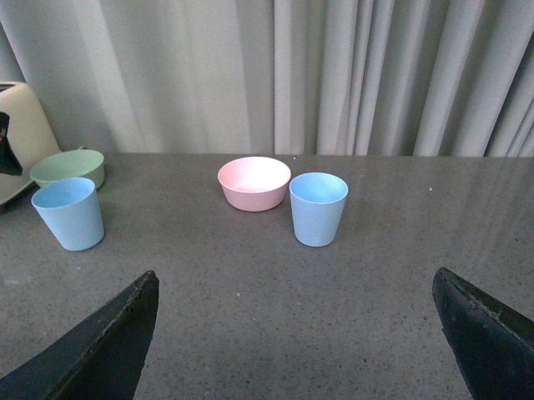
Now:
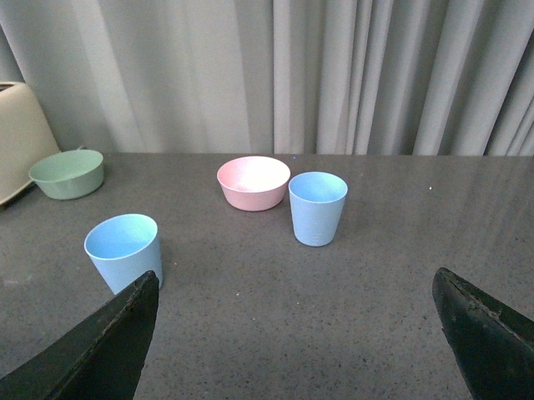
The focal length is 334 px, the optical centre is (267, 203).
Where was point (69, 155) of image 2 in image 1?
[70, 155]
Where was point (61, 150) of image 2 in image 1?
[61, 150]
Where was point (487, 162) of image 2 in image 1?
[487, 163]
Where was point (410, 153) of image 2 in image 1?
[411, 154]
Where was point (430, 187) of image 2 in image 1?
[431, 188]
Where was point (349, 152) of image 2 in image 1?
[349, 153]
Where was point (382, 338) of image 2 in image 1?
[383, 339]
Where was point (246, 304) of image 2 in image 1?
[247, 304]
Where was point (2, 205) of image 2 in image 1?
[3, 205]
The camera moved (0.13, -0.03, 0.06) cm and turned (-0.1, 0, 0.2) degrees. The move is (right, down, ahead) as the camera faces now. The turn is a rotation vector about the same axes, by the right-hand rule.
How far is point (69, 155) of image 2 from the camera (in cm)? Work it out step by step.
In image 1: (70, 155)
Lens distortion: small
Corrected for the turn = (70, 155) rotated by (0.1, 0, -0.2) degrees = (70, 155)
Shift in x = 70 - 69 = 1 px, too small to triangulate
Depth: about 63.8 cm
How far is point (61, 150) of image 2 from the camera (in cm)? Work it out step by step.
In image 1: (61, 150)
Lens distortion: small
Corrected for the turn = (61, 150) rotated by (0.1, 0, -0.2) degrees = (61, 150)
Shift in x = 61 - 61 = 0 px, too small to triangulate
Depth: about 73.7 cm
